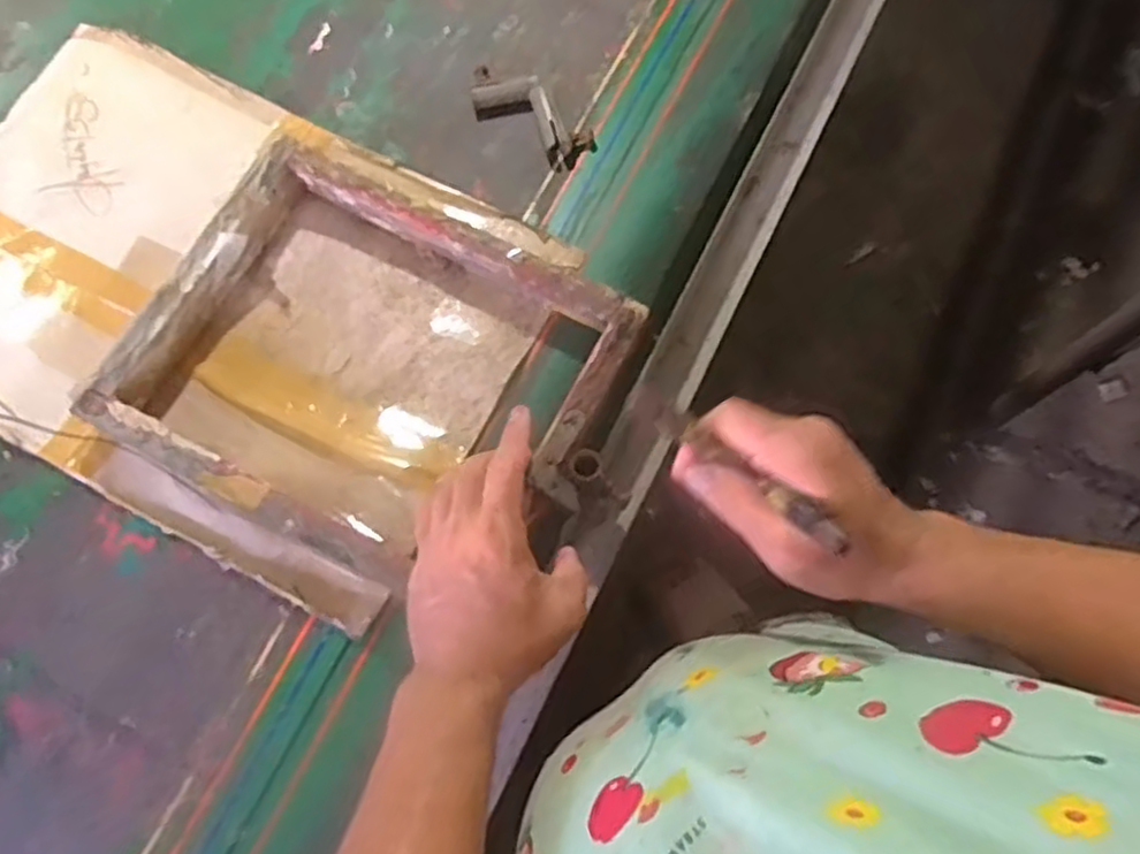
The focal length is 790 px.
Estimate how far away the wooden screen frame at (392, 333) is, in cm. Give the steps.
Edges: (163, 284), (577, 510)
Physical span ≈ 35.3 cm
Span in pixels = √((577 - 163)² + (510 - 284)²) = 472 px
Distance from the camera = focal length · physical span / span in pixels = 790 · 35.3 / 472 = 59.1 cm
